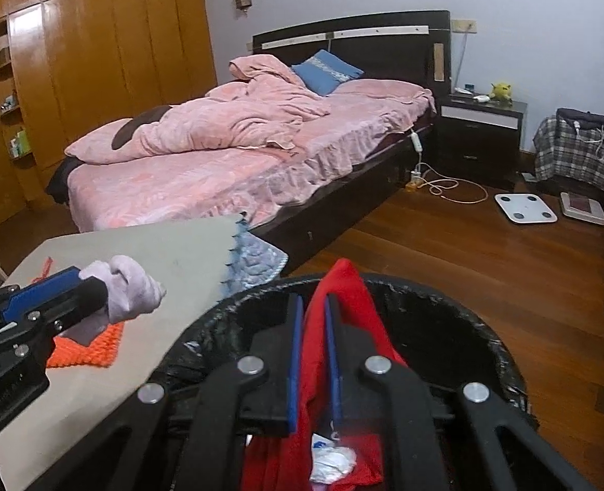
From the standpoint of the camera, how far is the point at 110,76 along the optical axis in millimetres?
2475

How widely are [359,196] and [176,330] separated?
114.3cm

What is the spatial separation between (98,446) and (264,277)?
58.9 centimetres

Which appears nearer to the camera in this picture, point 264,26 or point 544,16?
point 544,16

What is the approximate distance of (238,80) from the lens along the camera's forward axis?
1608 mm

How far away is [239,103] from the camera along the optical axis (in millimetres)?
1147

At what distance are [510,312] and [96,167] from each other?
1.920 m

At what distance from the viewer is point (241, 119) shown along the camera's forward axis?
1136 mm

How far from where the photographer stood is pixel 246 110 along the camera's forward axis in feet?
3.736

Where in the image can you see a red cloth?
(340, 286)

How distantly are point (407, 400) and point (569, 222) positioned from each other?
5.651ft

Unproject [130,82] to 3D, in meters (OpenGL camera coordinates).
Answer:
(-1.823, 1.676, -2.664)

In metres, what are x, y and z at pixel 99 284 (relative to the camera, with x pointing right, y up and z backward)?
(-0.108, -0.023, -0.145)

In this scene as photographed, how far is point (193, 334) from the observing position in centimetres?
32.2

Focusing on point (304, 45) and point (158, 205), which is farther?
point (304, 45)

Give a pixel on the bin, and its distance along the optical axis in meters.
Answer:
[464, 332], 0.290 meters

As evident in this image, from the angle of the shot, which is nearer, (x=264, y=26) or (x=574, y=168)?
(x=574, y=168)

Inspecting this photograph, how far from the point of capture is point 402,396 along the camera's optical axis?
0.227ft

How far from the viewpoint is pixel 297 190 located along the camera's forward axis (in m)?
1.140
